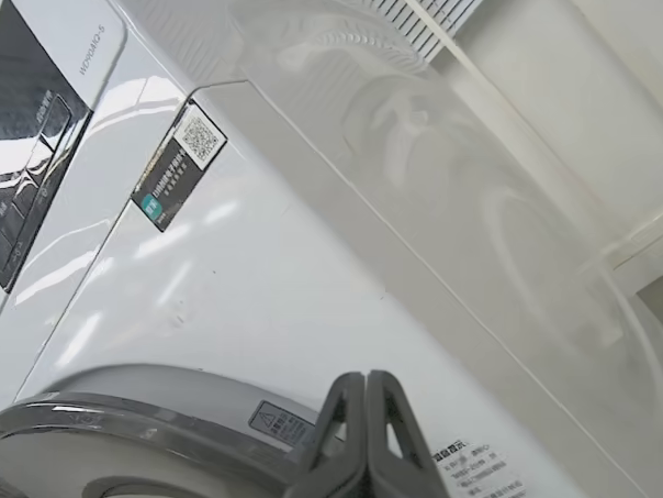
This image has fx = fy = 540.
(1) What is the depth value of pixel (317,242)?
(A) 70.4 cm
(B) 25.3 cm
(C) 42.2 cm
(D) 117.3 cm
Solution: B
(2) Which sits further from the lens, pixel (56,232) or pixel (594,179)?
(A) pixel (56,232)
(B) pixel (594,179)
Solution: B
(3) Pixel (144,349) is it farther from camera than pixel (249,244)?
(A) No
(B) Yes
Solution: B
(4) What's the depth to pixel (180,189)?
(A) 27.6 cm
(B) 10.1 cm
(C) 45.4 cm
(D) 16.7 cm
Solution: A
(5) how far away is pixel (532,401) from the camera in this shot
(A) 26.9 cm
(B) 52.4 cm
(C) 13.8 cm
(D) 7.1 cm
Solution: A
